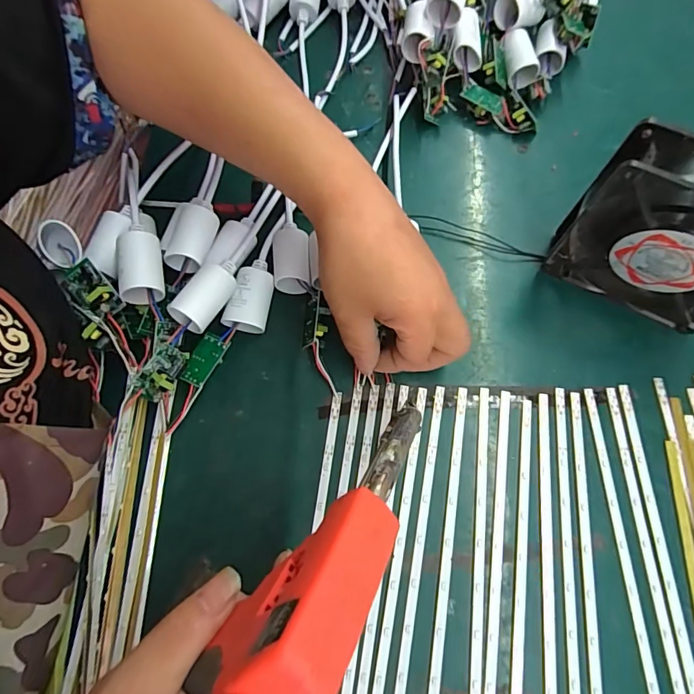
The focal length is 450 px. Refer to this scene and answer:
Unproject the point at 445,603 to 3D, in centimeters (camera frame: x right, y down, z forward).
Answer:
(6.1, 15.8, 28.0)

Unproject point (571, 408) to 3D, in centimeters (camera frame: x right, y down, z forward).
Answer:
(15.8, 4.3, 31.9)

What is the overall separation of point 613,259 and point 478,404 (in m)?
0.14

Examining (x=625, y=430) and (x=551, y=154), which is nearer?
(x=625, y=430)

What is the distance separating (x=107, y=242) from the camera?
31.1 centimetres

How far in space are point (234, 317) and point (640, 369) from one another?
29.5cm

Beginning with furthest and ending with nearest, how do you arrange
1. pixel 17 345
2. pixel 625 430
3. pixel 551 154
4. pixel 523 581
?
1. pixel 551 154
2. pixel 625 430
3. pixel 523 581
4. pixel 17 345

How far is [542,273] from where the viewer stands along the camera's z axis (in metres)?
0.35

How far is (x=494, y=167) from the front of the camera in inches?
15.40

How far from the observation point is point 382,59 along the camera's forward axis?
43.6cm

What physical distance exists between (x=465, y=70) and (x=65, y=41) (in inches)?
12.36

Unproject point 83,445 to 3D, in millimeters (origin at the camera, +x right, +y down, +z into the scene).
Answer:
(-139, 52, 240)

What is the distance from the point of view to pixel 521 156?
395 mm

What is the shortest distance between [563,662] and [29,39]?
457mm

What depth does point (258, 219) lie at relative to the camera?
35.1 cm

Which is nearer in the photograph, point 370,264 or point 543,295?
point 370,264

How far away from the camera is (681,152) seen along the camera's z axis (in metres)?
0.26

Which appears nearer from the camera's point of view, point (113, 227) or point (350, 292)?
point (350, 292)

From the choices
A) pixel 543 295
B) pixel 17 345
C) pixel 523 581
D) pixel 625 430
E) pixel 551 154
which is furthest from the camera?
pixel 551 154

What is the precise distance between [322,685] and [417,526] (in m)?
0.16

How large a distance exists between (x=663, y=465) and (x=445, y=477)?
15.0 cm

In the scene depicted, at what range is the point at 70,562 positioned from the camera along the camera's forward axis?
9.57 inches

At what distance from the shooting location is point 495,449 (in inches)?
12.20
